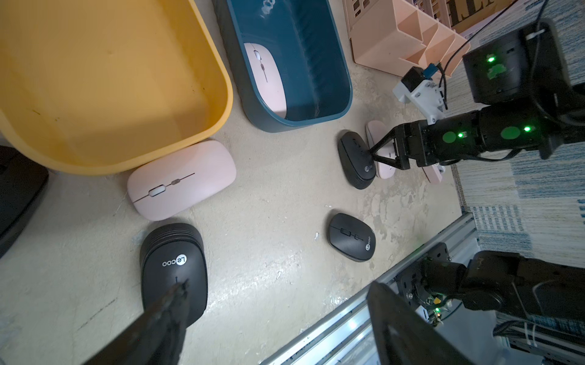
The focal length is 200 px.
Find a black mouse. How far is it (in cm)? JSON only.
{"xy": [352, 237], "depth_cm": 31.7}
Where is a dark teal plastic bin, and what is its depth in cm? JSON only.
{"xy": [291, 27], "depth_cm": 34.3}
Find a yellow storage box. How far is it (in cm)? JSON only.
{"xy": [116, 84], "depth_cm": 21.4}
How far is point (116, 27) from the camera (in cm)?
22.0
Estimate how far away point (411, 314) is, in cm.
7.3
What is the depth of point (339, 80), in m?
0.317
